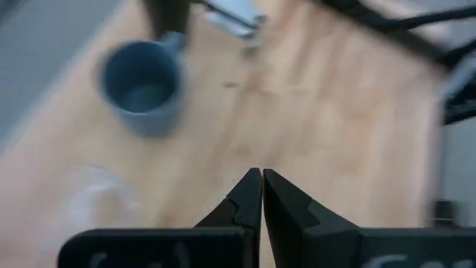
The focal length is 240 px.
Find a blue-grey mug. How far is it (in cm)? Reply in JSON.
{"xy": [143, 91], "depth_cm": 30.8}
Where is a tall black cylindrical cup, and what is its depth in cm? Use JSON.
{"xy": [167, 11], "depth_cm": 27.8}
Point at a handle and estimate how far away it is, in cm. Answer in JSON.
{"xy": [177, 36], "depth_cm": 30.8}
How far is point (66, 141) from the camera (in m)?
0.290
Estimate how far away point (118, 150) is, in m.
0.301
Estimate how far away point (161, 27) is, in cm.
30.0
